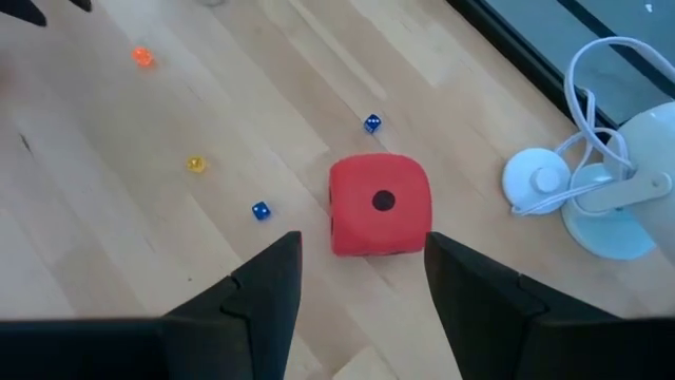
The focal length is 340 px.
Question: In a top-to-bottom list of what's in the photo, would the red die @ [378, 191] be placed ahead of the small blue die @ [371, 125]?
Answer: no

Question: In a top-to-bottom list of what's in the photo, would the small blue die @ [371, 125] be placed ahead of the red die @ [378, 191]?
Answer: yes

